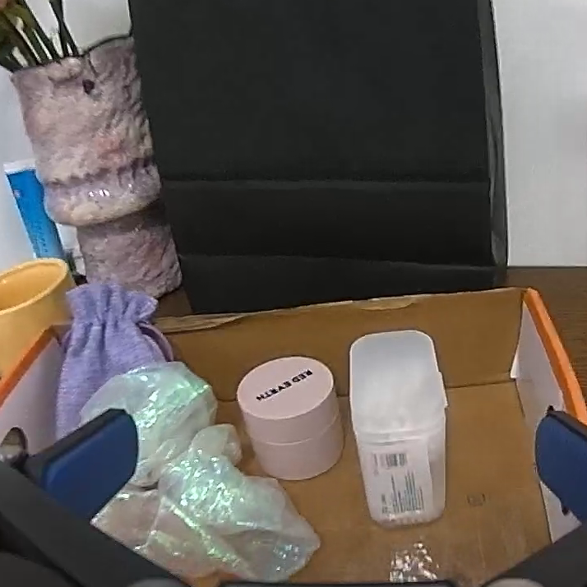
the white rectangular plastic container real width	4.2 cm
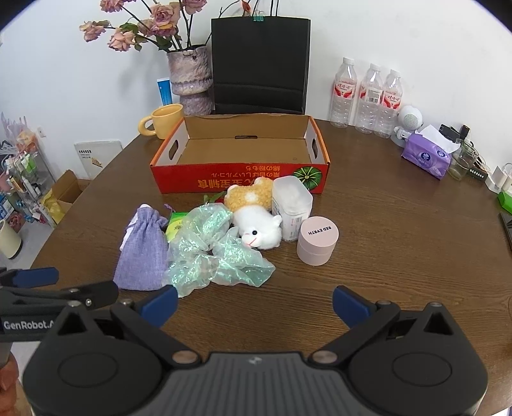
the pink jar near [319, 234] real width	5.3 cm
